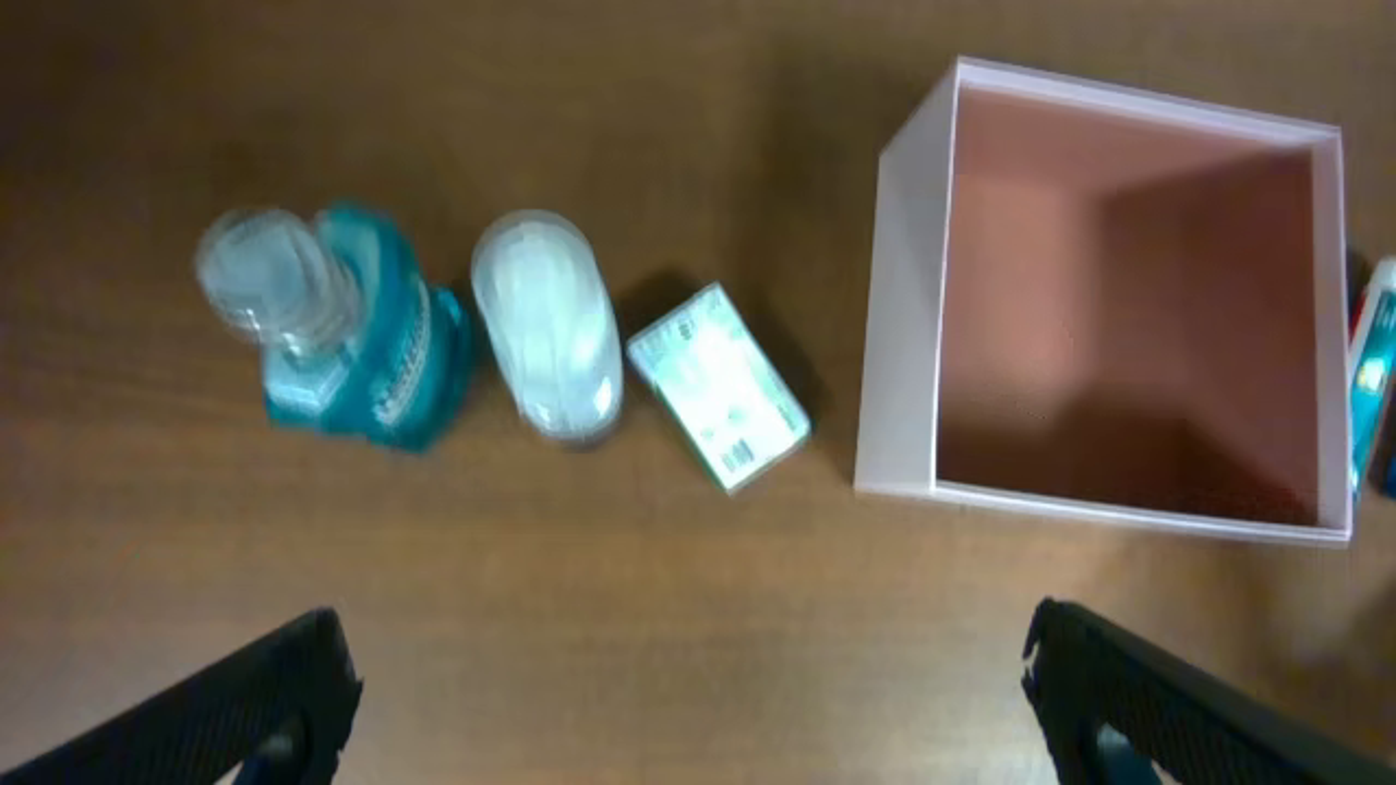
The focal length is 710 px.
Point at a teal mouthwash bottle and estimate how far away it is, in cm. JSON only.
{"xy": [317, 291], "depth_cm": 20.0}
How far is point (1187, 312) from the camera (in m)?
0.408
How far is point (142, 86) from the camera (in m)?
0.369
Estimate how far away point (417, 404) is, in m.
0.294
